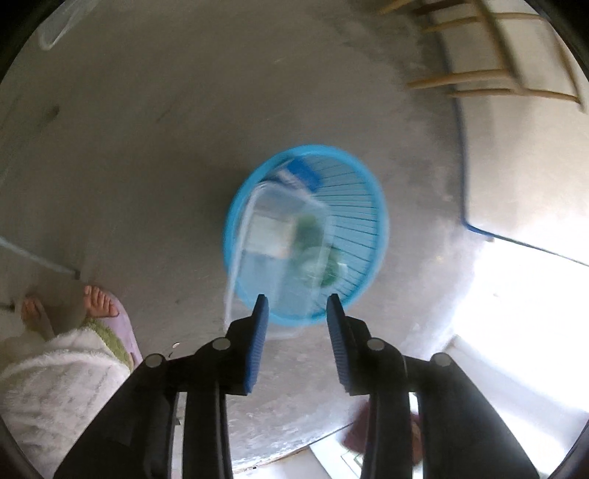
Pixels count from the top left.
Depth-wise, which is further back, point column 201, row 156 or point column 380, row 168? Point column 380, row 168
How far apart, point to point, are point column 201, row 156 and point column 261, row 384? 0.673 meters
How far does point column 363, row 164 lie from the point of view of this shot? 0.568 meters
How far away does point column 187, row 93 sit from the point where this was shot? 0.338 meters
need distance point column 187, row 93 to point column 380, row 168 0.537 meters
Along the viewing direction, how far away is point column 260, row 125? 0.425 meters
